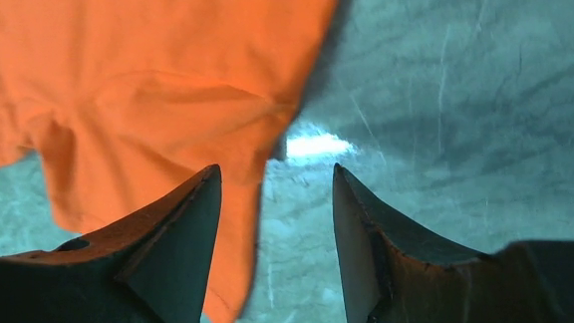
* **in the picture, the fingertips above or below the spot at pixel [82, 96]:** below
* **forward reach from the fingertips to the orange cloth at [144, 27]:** 7.9 cm
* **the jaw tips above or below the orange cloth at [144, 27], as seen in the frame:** below
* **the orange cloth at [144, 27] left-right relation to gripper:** left
